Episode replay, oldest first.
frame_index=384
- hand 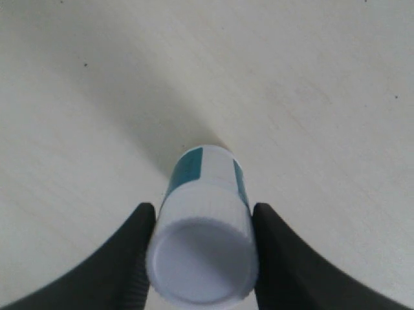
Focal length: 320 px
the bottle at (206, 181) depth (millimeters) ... 107
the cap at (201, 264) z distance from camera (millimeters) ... 83
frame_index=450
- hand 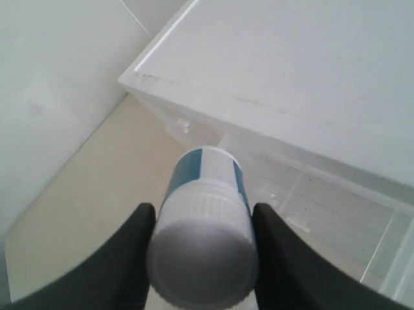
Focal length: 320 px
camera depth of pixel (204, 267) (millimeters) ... 84
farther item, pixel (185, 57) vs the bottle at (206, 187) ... pixel (185, 57)
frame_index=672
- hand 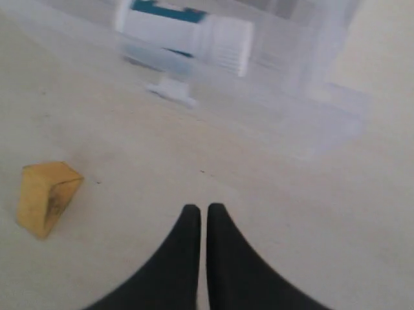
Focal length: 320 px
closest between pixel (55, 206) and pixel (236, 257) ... pixel (236, 257)
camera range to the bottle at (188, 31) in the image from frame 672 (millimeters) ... 165
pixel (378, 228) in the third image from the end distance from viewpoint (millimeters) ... 172
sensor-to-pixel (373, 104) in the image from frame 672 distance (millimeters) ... 359
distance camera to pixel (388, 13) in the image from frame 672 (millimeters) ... 396
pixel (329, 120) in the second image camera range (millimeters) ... 160
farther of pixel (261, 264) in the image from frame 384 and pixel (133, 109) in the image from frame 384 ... pixel (133, 109) in the image from frame 384
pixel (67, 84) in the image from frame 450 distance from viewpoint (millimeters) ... 818
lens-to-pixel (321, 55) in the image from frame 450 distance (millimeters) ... 196
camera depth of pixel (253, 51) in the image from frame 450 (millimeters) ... 246
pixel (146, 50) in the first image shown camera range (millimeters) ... 156
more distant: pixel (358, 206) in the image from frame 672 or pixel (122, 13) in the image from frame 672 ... pixel (358, 206) in the image from frame 672
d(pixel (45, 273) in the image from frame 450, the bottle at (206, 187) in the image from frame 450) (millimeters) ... 716
